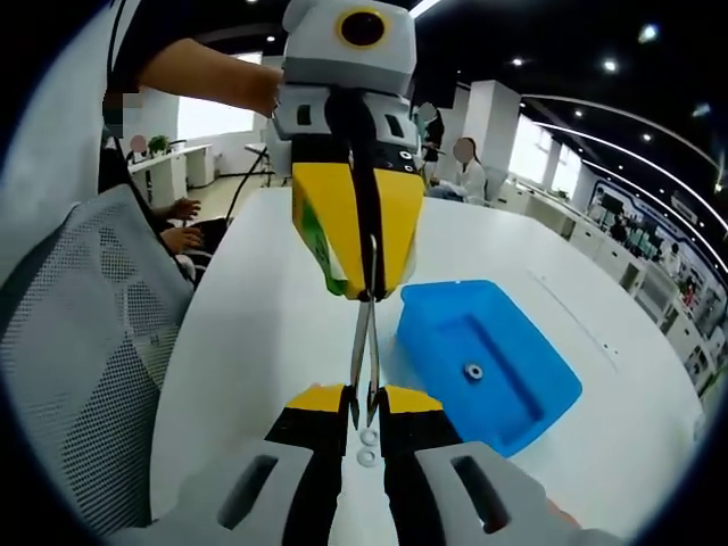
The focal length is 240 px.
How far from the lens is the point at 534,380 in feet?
0.587

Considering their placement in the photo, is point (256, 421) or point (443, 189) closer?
point (256, 421)

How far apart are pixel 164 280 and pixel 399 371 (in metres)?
0.268

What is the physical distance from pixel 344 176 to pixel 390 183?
2.0 cm

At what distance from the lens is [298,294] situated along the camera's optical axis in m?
0.268

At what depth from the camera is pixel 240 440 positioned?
12.3cm

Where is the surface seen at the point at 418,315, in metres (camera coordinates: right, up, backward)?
(0.043, -0.031, -0.192)

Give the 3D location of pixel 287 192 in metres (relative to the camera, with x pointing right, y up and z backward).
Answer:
(-0.212, 0.230, -0.595)

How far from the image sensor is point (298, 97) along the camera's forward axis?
4.06 inches

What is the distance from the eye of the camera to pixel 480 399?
177 mm

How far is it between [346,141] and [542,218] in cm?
332.8

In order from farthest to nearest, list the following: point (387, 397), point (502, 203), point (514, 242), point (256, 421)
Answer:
point (502, 203)
point (514, 242)
point (256, 421)
point (387, 397)

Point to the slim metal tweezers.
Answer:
(364,330)

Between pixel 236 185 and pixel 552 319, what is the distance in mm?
4026

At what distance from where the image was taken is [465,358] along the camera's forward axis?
0.217 meters

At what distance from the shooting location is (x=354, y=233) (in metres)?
0.085

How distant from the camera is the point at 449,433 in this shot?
64 millimetres

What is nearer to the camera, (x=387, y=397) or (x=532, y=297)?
(x=387, y=397)
